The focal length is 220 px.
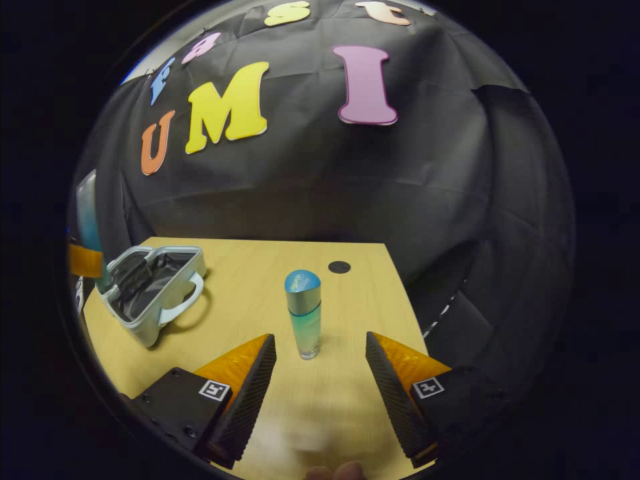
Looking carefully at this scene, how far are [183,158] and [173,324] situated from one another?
2.211ft

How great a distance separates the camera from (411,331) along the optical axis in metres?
0.32

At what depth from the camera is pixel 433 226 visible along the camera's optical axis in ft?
2.26

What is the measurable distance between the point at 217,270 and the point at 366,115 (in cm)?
65.9

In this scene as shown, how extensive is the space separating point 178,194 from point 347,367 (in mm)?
877

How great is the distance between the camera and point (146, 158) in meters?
0.67

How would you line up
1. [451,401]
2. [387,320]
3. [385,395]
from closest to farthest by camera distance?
1. [451,401]
2. [385,395]
3. [387,320]

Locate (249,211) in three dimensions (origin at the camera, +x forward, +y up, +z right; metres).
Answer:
(0.734, 0.116, -0.243)

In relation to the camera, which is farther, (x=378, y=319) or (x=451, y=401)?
(x=378, y=319)

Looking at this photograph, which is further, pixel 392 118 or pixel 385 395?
pixel 392 118

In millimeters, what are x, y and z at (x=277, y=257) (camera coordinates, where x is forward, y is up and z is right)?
(599, -54, -117)

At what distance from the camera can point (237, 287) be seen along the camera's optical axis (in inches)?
18.22

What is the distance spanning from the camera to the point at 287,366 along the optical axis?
0.879ft

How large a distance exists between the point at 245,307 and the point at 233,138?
601 millimetres

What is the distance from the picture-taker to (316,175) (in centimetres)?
65.8

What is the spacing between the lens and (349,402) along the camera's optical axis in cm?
20.5

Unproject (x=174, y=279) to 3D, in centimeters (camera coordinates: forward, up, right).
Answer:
(35.9, -8.0, -29.0)

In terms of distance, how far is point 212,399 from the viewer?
0.05 meters

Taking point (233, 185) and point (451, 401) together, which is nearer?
point (451, 401)

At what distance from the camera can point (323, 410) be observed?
0.640ft

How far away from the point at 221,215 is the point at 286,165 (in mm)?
320

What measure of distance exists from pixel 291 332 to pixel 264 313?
0.07 m

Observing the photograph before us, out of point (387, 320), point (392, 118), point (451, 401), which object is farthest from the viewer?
point (392, 118)
